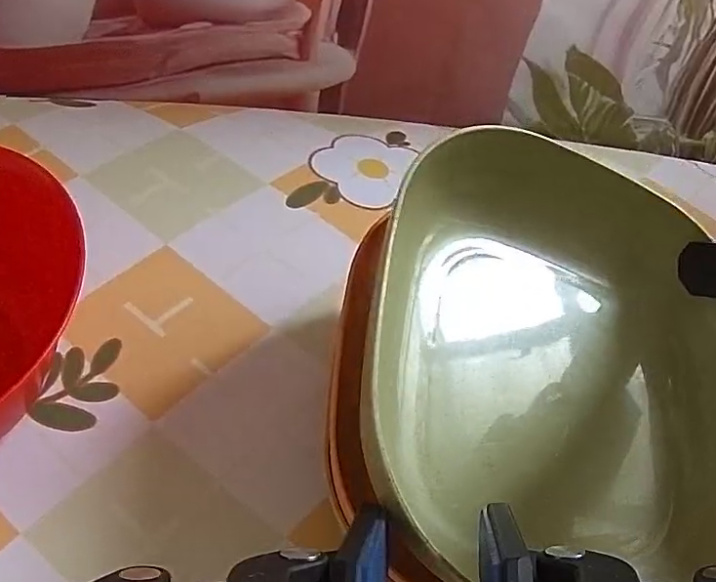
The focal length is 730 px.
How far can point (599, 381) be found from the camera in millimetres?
216

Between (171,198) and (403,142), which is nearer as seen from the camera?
(171,198)

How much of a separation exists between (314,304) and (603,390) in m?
0.109

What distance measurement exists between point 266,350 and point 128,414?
54 mm

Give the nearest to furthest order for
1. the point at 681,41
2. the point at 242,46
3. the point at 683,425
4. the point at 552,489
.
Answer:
the point at 552,489 < the point at 683,425 < the point at 242,46 < the point at 681,41

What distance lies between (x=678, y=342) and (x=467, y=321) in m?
0.076

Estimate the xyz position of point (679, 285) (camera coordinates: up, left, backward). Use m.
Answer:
(0.003, -0.106, -0.227)

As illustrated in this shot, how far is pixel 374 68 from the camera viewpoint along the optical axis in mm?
465

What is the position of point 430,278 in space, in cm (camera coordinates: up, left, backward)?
(0.4, -2.1, -21.2)

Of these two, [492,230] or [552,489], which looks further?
[492,230]

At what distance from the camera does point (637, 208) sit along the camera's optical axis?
0.227m

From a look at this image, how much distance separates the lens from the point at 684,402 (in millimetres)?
218

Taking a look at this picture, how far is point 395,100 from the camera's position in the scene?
0.486m

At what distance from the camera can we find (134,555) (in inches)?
7.74

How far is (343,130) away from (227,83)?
0.124 metres

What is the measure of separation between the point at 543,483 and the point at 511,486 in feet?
0.038

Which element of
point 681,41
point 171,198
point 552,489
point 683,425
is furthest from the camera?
point 681,41

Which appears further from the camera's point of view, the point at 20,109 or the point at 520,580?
the point at 20,109

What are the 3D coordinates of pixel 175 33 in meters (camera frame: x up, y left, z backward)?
(0.152, 0.110, -0.405)

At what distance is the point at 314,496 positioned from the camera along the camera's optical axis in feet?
0.722

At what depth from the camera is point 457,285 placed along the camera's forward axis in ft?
0.704

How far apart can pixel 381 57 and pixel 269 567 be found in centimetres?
41.1

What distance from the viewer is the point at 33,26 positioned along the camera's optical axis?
367 millimetres
